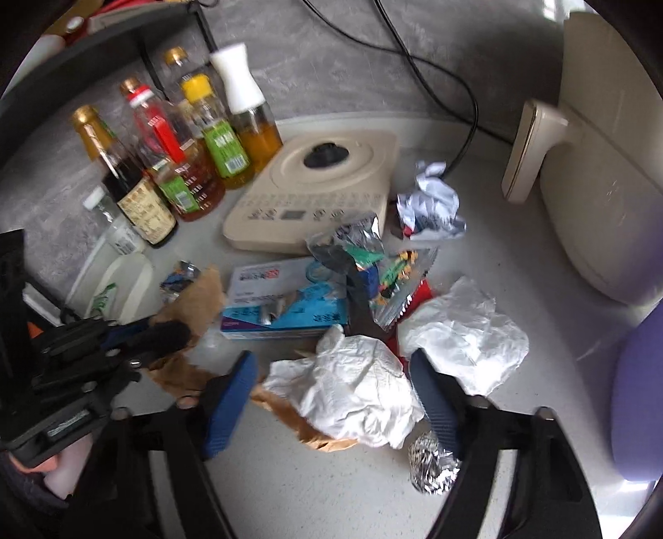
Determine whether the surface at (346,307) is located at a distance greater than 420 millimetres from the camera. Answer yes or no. No.
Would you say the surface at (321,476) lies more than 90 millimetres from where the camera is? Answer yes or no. Yes.
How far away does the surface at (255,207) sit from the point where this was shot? 260 millimetres.
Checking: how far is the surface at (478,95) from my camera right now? 224 millimetres.
